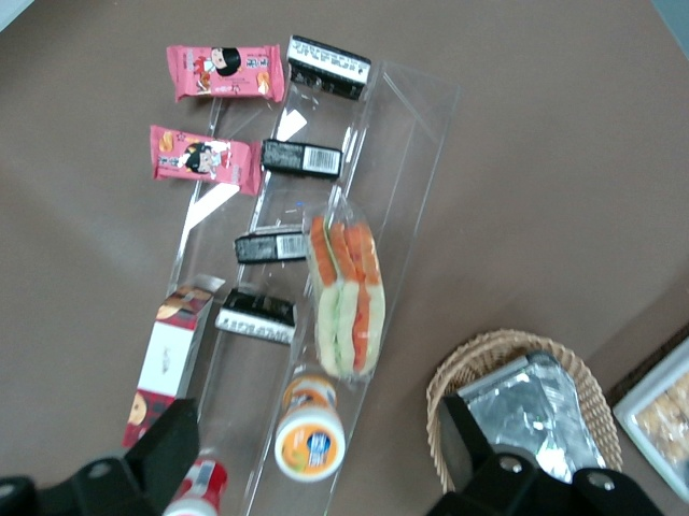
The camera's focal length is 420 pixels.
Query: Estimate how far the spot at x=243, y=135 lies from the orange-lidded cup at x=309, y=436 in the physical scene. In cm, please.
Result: 35.7 centimeters
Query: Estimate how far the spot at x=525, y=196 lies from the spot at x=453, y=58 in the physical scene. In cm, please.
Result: 19.8 centimeters
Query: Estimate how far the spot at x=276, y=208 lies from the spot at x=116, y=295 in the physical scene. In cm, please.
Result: 22.9 centimeters
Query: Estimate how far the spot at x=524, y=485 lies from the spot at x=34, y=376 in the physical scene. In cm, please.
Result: 62.7 centimeters
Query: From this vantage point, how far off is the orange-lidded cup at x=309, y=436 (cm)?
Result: 31.8 centimeters
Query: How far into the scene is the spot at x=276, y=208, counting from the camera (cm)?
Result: 52.0 centimeters
